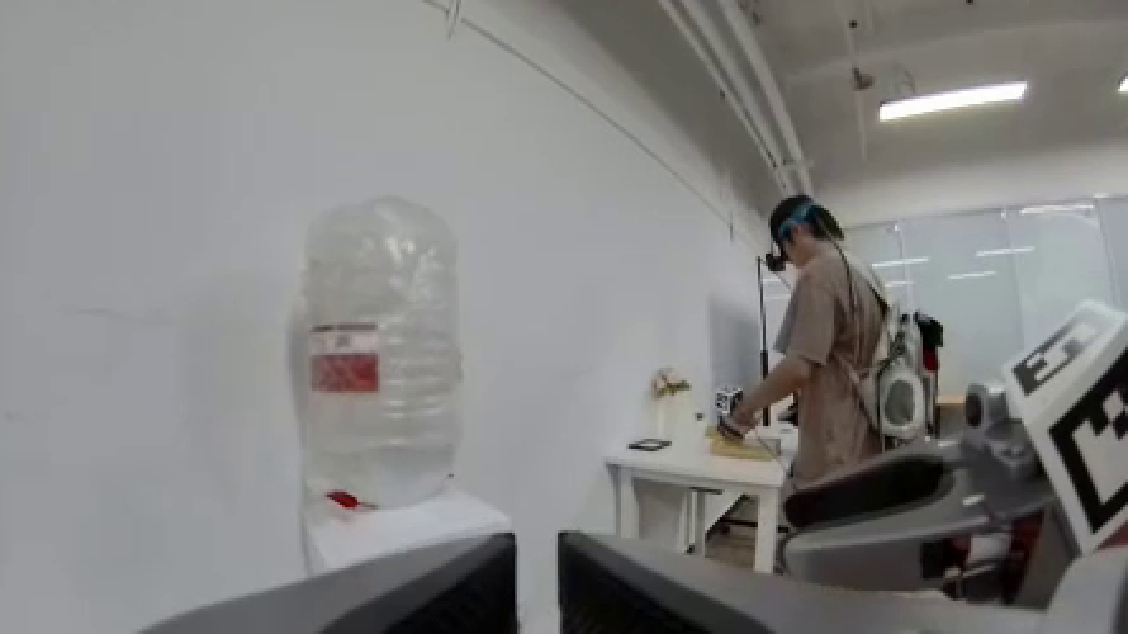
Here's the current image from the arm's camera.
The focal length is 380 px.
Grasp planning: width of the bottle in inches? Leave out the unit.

9.2

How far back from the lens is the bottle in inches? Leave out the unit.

20.5

